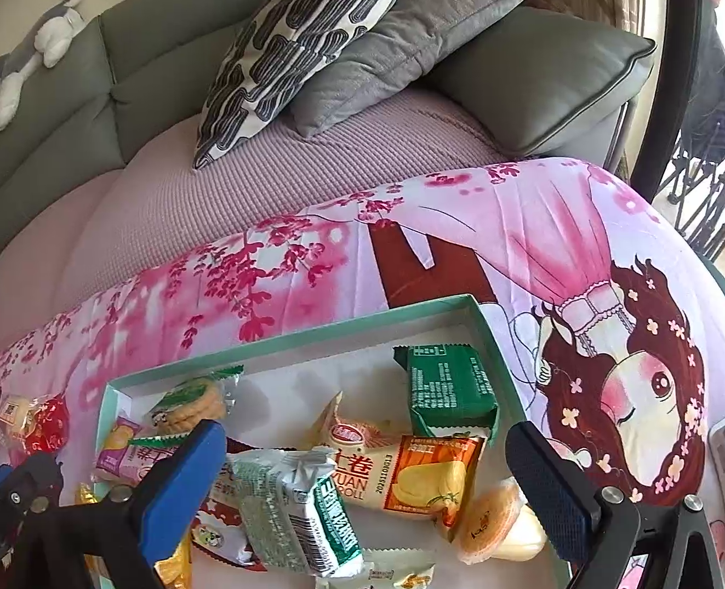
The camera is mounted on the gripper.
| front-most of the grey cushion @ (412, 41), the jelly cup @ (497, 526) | the jelly cup |
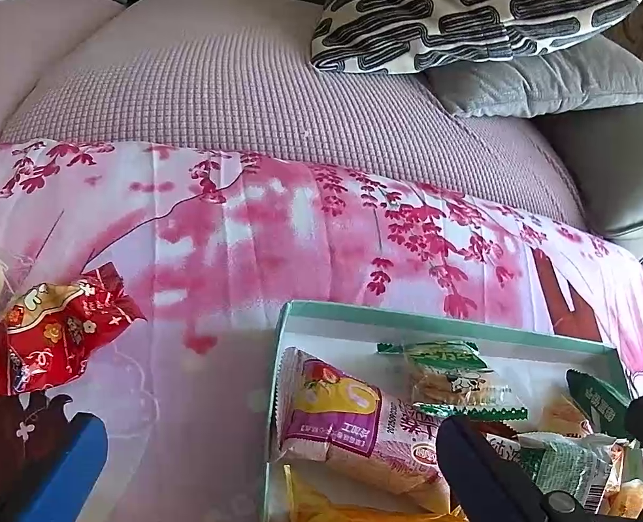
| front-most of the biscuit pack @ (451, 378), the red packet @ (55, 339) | the red packet |
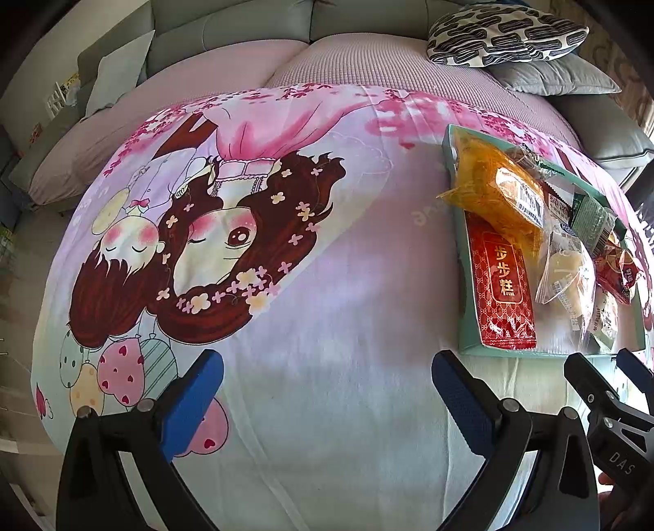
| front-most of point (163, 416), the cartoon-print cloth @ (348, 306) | point (163, 416) |
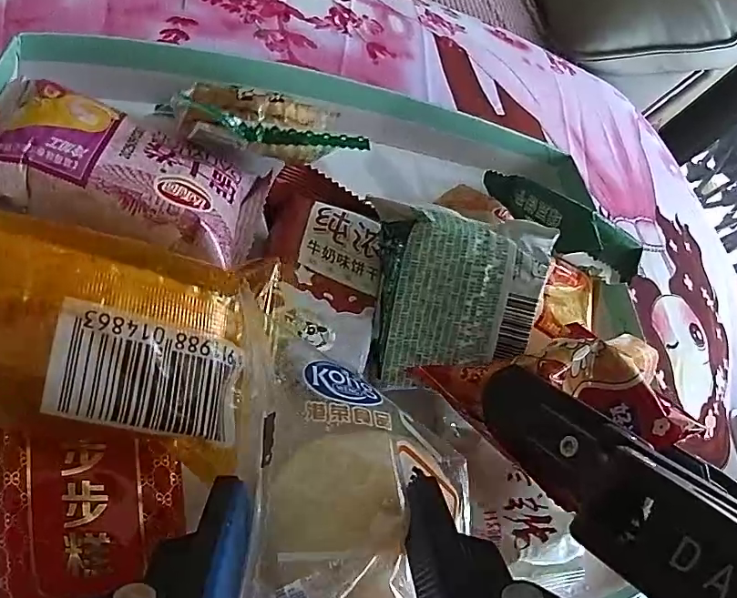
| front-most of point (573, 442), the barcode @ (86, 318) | the barcode @ (86, 318) |
